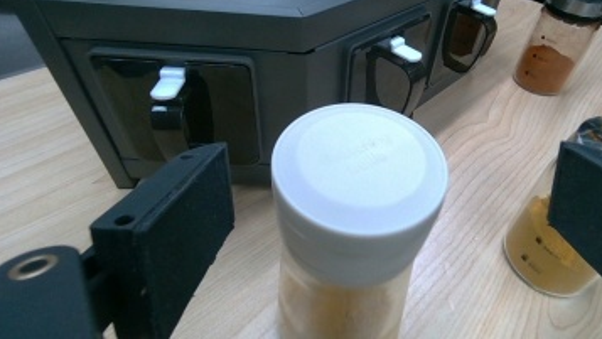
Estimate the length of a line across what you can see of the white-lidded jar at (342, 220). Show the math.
Actual size ≈ 4.8 cm
Opposite edges: (279, 220), (434, 220)
Apparent size = 434 - 279 = 155 px
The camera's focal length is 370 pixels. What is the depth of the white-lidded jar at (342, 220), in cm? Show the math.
Depth = focal length * actual size / apparent size = 370 * 4.8 / 155 = 11.5 cm
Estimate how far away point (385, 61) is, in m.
0.246
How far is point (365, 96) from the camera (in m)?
0.262
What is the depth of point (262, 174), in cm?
26.6
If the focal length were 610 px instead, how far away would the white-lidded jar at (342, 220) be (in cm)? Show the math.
Depth = focal length * actual size / apparent size = 610 * 4.8 / 155 = 18.9 cm
